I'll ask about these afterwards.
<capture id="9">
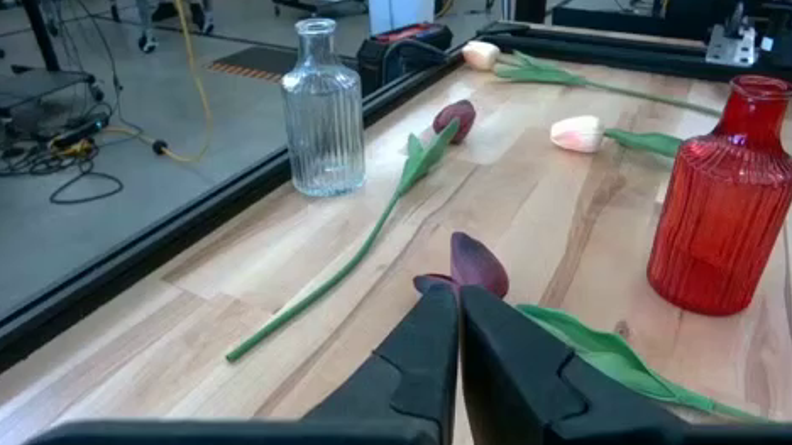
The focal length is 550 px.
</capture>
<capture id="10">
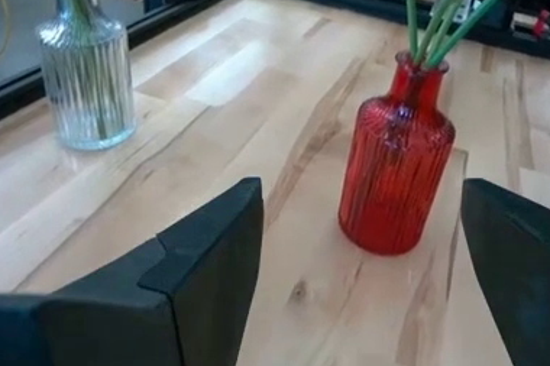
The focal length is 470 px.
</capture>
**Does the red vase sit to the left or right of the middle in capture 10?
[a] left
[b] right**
b

